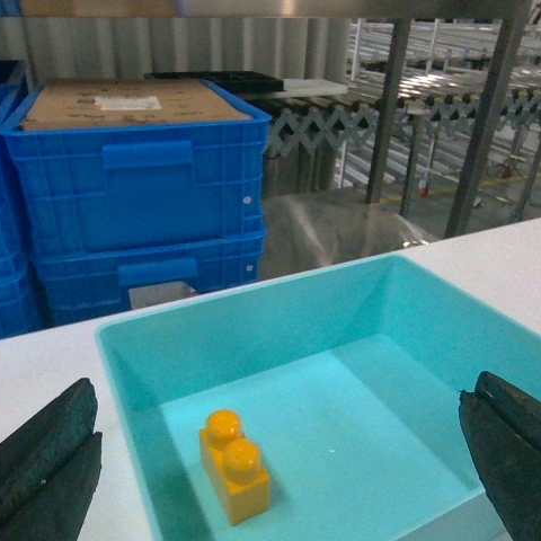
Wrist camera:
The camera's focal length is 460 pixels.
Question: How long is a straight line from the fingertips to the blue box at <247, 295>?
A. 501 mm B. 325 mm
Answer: B.

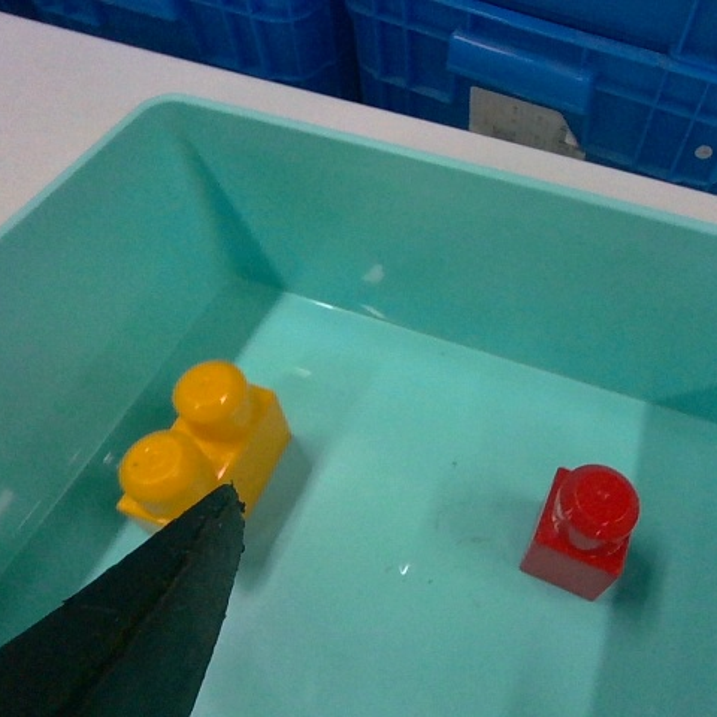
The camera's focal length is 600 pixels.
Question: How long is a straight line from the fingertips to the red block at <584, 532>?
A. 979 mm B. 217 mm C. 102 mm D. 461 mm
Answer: C.

